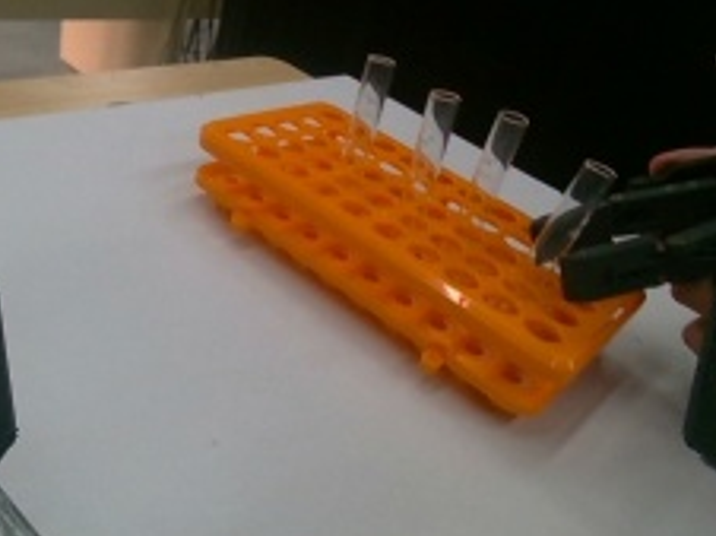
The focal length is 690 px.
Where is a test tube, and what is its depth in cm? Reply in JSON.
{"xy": [590, 185], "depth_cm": 30.7}
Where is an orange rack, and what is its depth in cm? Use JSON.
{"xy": [422, 255], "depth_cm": 35.3}
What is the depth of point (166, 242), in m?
0.39
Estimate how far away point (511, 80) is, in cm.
120.5
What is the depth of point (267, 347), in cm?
33.5
